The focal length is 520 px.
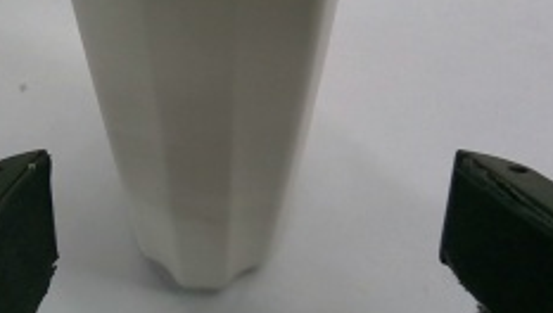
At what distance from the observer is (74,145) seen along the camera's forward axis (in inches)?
7.14

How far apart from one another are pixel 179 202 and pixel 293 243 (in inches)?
2.42

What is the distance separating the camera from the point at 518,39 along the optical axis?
231 mm

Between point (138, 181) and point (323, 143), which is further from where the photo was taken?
point (323, 143)

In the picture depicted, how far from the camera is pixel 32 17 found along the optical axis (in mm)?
213

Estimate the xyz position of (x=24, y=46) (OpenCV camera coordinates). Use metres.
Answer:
(-0.106, -0.047, 0.204)

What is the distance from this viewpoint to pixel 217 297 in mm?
159

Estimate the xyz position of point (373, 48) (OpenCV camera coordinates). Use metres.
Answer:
(0.039, -0.045, 0.221)

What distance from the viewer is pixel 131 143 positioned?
106mm

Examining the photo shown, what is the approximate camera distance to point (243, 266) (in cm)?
15.6

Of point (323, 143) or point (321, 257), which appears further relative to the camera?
point (323, 143)

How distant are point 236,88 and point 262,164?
1.03 inches

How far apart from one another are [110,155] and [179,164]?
83 mm

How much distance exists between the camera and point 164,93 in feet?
0.302

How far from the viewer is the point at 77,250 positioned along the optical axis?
16.1 cm

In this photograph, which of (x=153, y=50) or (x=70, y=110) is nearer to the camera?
(x=153, y=50)

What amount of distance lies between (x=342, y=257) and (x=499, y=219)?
0.293ft

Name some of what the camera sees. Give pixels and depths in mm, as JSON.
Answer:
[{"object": "upright white bottle", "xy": [205, 67], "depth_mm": 88}]
